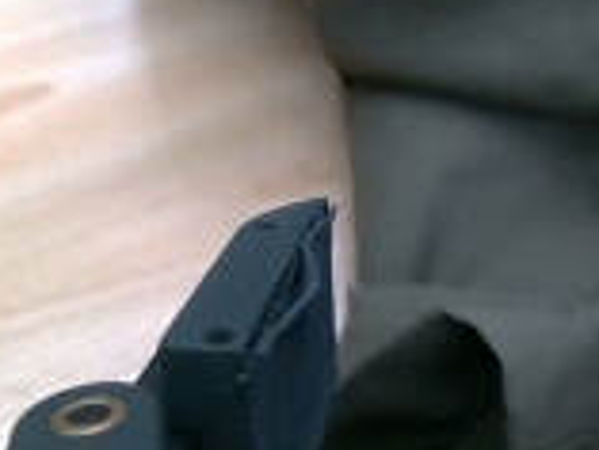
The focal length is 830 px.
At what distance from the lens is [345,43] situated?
0.697 ft

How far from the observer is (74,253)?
20.7 cm

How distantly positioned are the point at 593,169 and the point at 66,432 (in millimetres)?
160

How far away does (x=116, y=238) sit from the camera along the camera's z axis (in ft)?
0.684

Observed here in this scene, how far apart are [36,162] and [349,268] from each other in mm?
82

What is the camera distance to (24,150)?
222 millimetres

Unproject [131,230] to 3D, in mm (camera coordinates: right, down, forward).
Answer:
(-39, 1, 209)

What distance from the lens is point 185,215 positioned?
0.211 m

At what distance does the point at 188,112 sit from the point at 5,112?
45 mm

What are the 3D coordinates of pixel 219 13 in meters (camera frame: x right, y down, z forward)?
(-0.022, -0.060, 0.243)

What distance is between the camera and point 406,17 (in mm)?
203

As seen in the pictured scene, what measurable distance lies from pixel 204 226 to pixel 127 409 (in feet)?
0.451

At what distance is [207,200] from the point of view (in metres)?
0.212

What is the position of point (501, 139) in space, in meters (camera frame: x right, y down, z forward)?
(0.051, -0.022, 0.203)

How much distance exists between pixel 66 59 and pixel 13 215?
4.9 centimetres

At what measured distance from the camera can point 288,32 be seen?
23.9 centimetres

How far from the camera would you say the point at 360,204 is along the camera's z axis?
20.6cm
